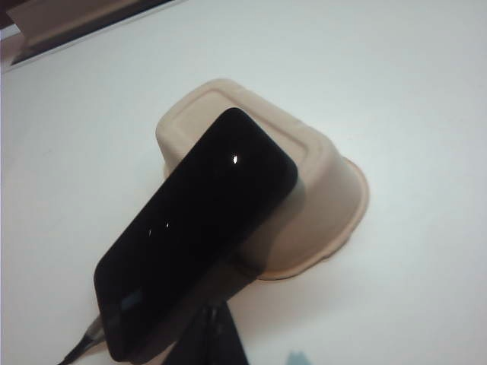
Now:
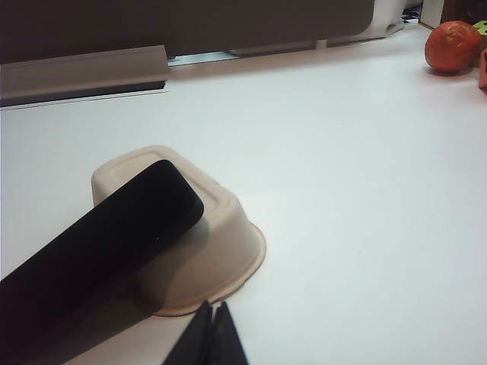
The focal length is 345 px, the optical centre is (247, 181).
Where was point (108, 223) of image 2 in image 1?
[191, 196]
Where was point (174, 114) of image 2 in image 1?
[219, 24]
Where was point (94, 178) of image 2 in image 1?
[158, 135]
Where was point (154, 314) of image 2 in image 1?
[257, 278]
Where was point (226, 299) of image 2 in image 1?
[333, 256]
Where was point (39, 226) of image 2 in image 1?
[117, 188]
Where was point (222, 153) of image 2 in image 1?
[288, 69]
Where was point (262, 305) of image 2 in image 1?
[377, 260]
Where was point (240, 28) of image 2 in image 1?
out of view
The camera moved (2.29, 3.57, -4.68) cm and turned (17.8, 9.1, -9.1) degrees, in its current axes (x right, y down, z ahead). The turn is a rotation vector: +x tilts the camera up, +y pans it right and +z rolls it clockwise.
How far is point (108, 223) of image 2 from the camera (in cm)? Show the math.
Match in image 1: (191, 196)
Lens distortion: small
Corrected for the turn = (191, 196) rotated by (-17.8, -9.1, 9.1) degrees = (116, 296)
Parallax in y = 296 − 223 = 73 px
Pixels from centre = 296 − 181 = 115 px
Depth = (focal length × move down − pixels from centre × move ahead) / parallax = (345 × 3.57 − 115 × (-4.68)) / 73 = (1231.65 − (-538.2)) / 73 = 1769.85 / 73 = 24.2 cm
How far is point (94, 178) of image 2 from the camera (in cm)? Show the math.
Match in image 1: (158, 135)
Lens distortion: small
Corrected for the turn = (158, 135) rotated by (-17.8, -9.1, 9.1) degrees = (97, 224)
Parallax in y = 224 − 178 = 46 px
Pixels from centre = 224 − 181 = 43 px
Depth = (focal length × move down − pixels from centre × move ahead) / parallax = (345 × 3.57 − 43 × (-4.68)) / 46 = (1231.65 − (-201.24)) / 46 = 1432.89 / 46 = 31.1 cm
